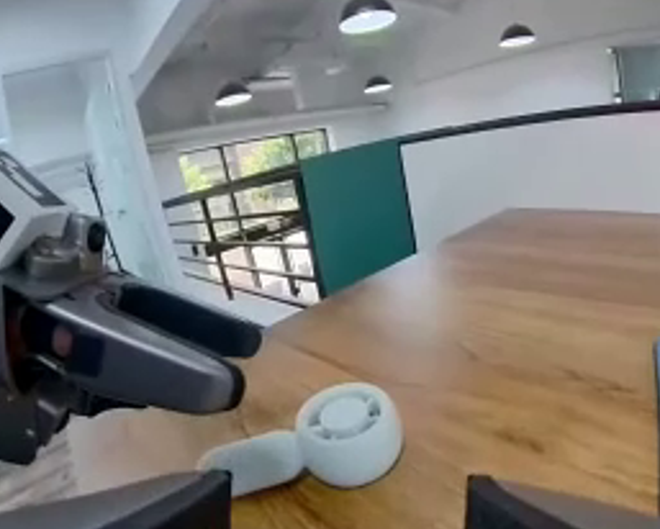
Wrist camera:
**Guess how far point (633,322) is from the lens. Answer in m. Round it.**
Looks like 0.34 metres.

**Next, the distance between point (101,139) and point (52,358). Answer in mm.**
Around 4606 millimetres.

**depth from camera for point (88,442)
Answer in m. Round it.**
I'd say 0.34 metres.

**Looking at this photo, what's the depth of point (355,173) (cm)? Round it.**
It's about 142 centimetres away.

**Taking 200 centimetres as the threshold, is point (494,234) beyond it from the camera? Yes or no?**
No.

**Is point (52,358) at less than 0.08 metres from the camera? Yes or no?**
No.

